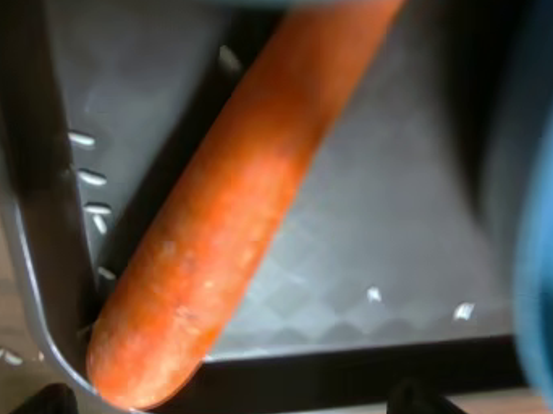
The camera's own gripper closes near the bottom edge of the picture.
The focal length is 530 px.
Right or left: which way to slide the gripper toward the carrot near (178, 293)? Left.
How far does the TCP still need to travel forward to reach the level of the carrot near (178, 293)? 1.2 in.
